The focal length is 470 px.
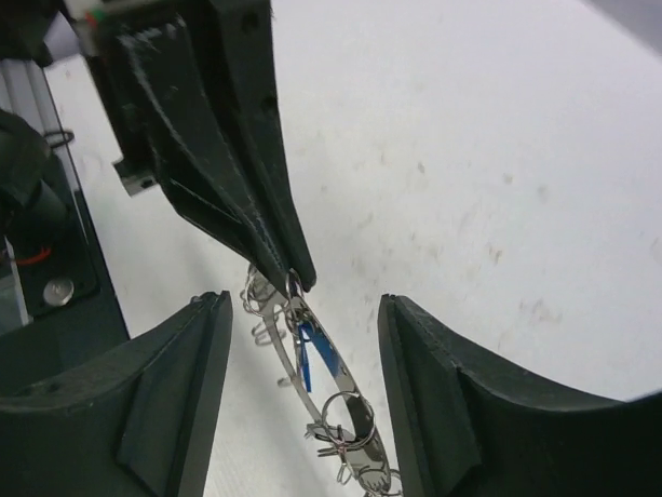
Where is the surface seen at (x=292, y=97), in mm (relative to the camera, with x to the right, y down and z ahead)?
(-48, -186, 576)

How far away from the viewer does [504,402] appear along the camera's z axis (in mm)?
64

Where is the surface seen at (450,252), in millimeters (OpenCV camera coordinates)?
(119, 4, 471)

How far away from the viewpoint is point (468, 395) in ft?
0.240

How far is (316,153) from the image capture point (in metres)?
0.533

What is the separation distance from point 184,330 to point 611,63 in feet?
2.216

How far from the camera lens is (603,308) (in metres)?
0.442

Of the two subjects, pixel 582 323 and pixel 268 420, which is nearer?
pixel 268 420

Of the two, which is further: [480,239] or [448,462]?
[480,239]

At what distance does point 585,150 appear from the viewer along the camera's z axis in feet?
1.743

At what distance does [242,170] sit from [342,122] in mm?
389

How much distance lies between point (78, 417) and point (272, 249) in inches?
5.71

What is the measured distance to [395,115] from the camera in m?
0.560

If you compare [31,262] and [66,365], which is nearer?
[66,365]

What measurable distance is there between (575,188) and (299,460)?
0.392 m

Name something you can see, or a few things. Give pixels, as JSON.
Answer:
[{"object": "tiny blue-headed silver key", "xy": [323, 353]}]

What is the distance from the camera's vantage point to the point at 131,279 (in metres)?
0.461

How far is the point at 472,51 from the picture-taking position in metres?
0.611
